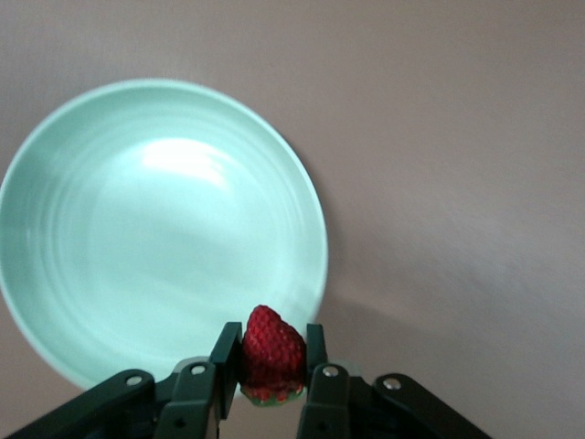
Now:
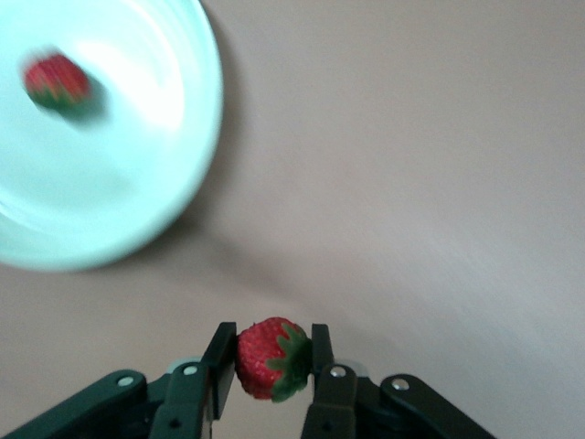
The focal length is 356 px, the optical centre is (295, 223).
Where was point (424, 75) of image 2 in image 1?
[492, 170]
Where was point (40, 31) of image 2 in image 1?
[137, 188]
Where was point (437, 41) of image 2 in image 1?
[500, 138]
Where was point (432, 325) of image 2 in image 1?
[525, 383]
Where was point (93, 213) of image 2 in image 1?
hidden
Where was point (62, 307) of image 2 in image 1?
hidden
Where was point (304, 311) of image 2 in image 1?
hidden
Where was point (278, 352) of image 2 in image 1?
moved
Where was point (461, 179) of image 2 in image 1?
[535, 256]
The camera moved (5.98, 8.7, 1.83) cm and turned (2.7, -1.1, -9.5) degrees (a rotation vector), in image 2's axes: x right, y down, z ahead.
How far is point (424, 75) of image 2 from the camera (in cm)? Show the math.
Same point in image 1: (492, 170)
Lens distortion: small
With the camera's turn undone = (492, 170) rotated by (-2.7, 1.1, 9.5) degrees = (505, 220)
Shift in y = 220 − 75 = 145 px
Pixels from centre = 220 − 223 = -3 px
Depth = (focal length × move down − pixels from centre × move ahead) / shift = (356 × 8.7 − (-3) × 1.83) / 145 = (3097.2 − (-5.49)) / 145 = 3102.69 / 145 = 21.4 cm
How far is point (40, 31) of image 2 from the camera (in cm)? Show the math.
Same point in image 1: (137, 188)
Lens distortion: small
With the camera's turn undone = (137, 188) rotated by (-2.7, 1.1, 9.5) degrees = (152, 180)
Shift in y = 180 − 31 = 149 px
Pixels from centre = 180 − 223 = -43 px
Depth = (focal length × move down − pixels from centre × move ahead) / shift = (356 × 8.7 − (-43) × 1.83) / 149 = (3097.2 − (-78.69)) / 149 = 3175.89 / 149 = 21.3 cm
